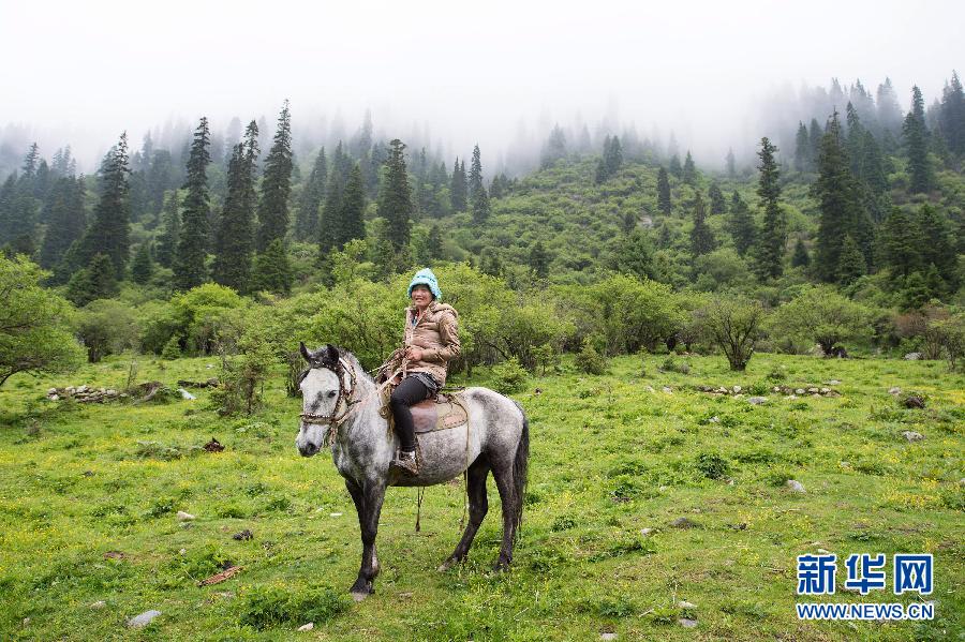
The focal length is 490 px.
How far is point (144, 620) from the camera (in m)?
5.90
